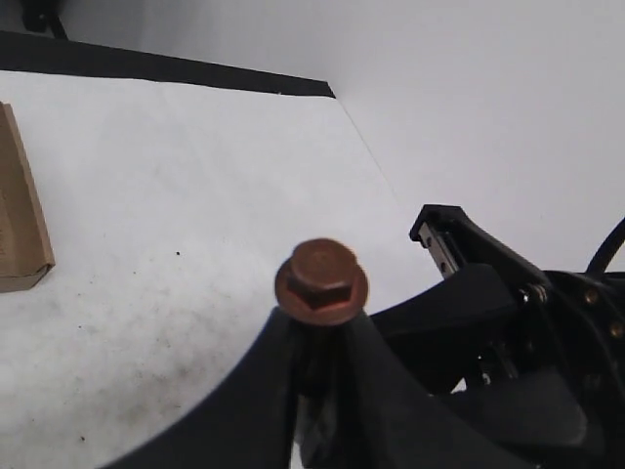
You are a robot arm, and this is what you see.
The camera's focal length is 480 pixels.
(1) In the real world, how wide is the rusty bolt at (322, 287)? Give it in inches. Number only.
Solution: 0.7
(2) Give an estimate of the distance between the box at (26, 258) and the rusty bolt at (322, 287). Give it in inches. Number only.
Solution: 13.9
